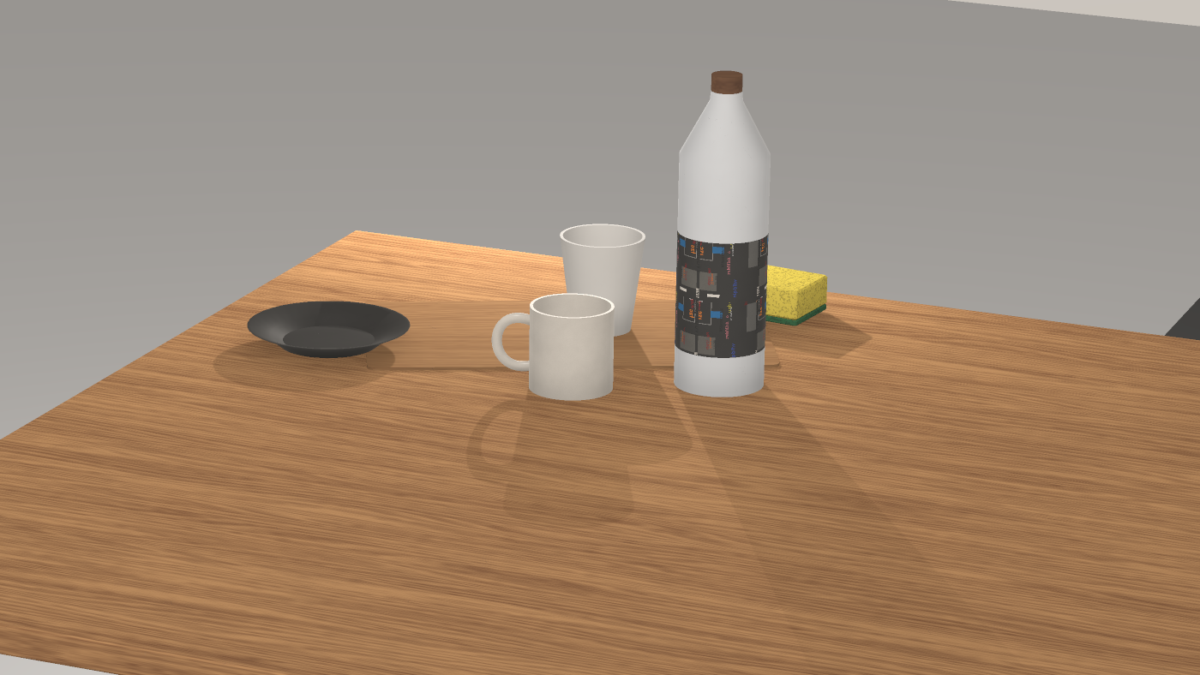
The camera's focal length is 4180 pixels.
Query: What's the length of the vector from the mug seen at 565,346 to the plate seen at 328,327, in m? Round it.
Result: Looks like 0.3m.
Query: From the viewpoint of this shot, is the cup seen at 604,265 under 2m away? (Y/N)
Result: N.
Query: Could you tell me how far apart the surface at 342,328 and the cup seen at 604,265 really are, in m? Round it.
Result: Approximately 0.3m.
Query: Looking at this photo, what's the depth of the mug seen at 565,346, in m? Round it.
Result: Approximately 4.0m.
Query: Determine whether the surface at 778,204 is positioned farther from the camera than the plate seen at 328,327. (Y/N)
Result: Y.
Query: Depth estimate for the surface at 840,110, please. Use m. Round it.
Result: Depth: 7.9m.
